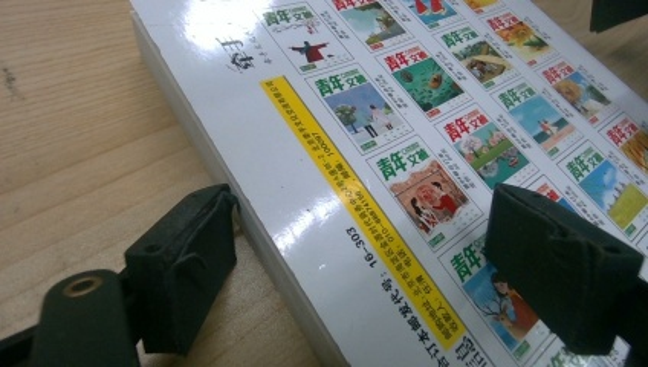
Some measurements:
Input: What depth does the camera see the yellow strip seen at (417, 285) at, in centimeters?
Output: about 8.9 centimeters
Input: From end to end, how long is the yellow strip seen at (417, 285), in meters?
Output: about 0.094 meters
